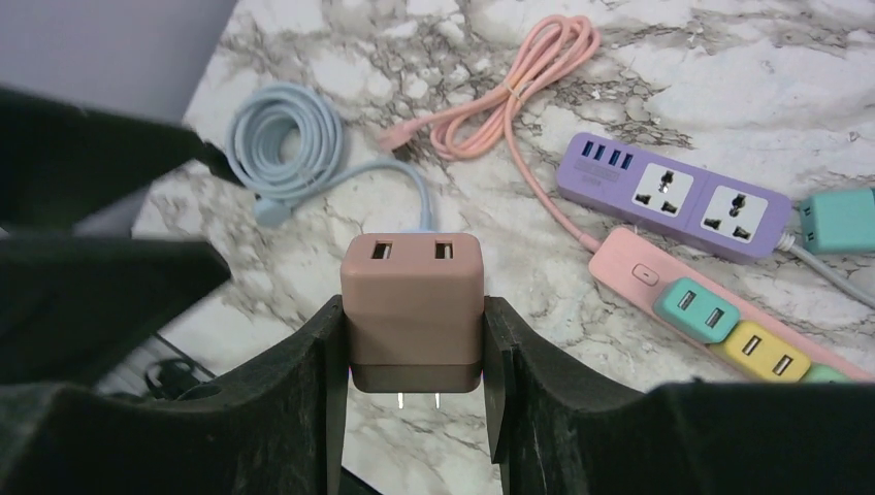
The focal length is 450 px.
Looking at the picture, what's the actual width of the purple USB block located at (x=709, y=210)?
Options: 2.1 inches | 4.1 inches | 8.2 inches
2.1 inches
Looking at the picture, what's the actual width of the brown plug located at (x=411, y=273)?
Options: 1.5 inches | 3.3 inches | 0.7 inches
1.5 inches
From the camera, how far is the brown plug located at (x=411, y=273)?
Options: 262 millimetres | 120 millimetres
120 millimetres
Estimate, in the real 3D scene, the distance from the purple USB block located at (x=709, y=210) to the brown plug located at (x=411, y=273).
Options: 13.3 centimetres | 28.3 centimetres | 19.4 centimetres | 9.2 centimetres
28.3 centimetres
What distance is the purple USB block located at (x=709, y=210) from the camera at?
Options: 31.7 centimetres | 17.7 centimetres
31.7 centimetres
